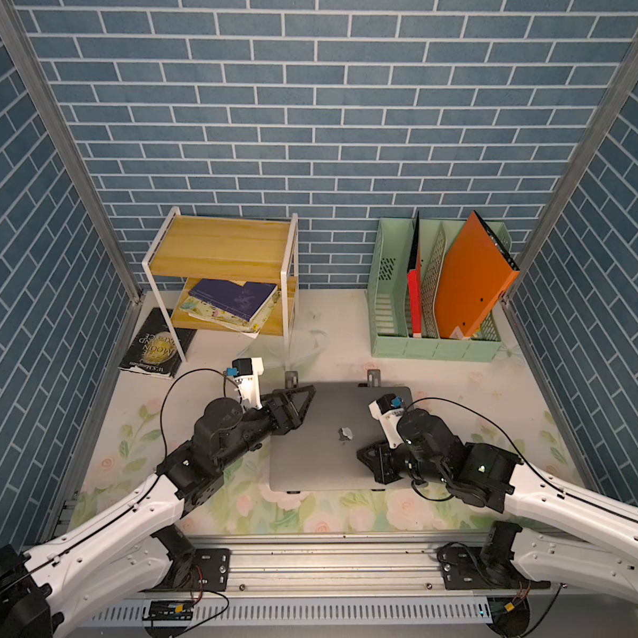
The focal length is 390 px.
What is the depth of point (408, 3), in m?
0.708
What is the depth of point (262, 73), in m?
0.798
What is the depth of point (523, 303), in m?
1.206
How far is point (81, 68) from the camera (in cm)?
79.1
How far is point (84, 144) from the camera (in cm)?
91.1
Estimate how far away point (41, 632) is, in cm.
40.8
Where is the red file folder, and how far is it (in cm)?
(414, 268), 86.4 cm
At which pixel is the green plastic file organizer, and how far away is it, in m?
(438, 290), 1.049 m
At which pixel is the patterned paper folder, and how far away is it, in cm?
(438, 248), 106.6 cm
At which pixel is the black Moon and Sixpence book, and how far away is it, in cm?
(153, 347), 107.3 cm
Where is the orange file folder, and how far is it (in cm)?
(487, 274), 87.8 cm
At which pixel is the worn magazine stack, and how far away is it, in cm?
(191, 305), 96.5 cm
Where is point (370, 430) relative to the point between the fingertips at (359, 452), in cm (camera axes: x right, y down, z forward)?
3.7, -2.0, 8.3
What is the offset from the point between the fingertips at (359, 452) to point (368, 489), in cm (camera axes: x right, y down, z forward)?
3.1, 10.5, 7.5
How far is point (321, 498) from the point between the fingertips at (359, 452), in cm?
15.6
